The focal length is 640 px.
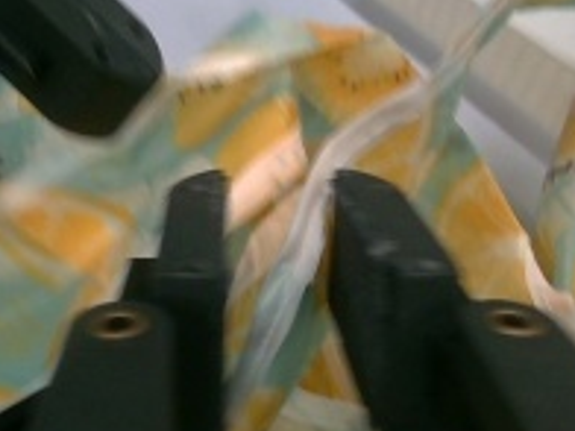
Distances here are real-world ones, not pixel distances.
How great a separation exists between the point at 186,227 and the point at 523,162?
0.195 metres

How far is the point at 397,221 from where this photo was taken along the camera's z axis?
92mm

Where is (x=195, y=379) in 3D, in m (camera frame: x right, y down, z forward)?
(-0.011, 0.020, 0.078)

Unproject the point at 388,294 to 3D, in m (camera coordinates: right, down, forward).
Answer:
(0.012, 0.010, 0.080)

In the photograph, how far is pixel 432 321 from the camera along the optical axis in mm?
80

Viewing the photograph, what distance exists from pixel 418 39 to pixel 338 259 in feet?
0.676

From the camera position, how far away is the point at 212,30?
29.0 cm

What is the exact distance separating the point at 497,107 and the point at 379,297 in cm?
20.3

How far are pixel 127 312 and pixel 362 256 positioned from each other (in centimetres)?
3.3

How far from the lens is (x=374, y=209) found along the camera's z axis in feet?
0.313

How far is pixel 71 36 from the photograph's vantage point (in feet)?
0.366

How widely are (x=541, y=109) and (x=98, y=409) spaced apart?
0.231 metres

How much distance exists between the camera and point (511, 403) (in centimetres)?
6.1

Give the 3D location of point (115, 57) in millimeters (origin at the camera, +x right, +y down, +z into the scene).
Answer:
(-32, -29, 116)

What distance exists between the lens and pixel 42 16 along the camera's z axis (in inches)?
4.34

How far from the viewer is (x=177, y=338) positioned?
7.6cm

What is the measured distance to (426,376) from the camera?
0.266 feet
